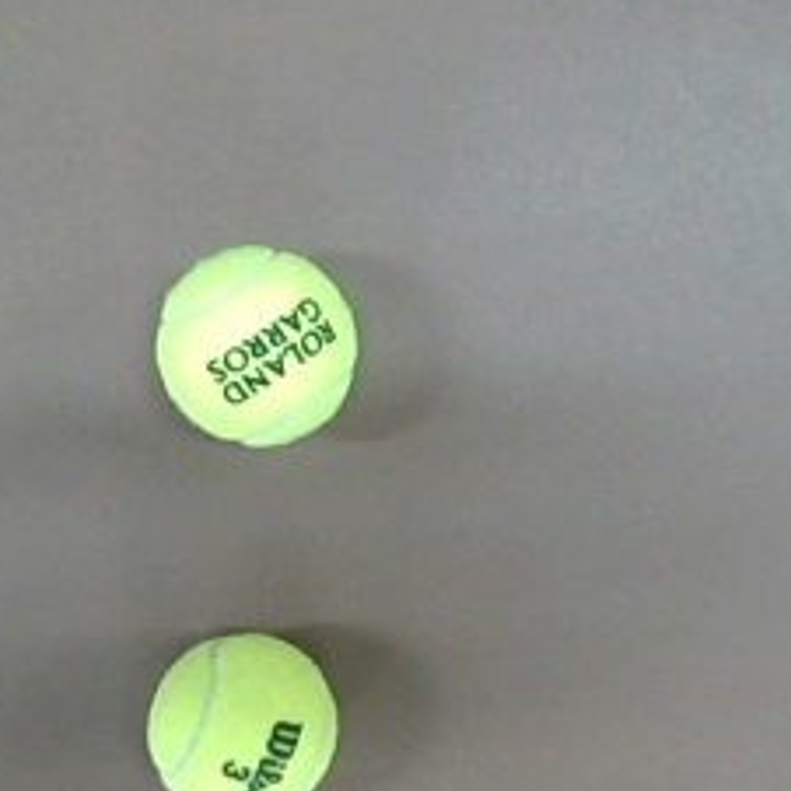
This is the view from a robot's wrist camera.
Question: Is the yellow-green tennis ball at pixel column 253, row 330 small enough across to fit a 10 centimetres opening? (Y/N)
Answer: Y

Question: what depth is the yellow-green tennis ball at pixel column 253, row 330 at
Measure in centimetres. Roughly is fine.
Answer: The yellow-green tennis ball at pixel column 253, row 330 sits about 44 centimetres away.

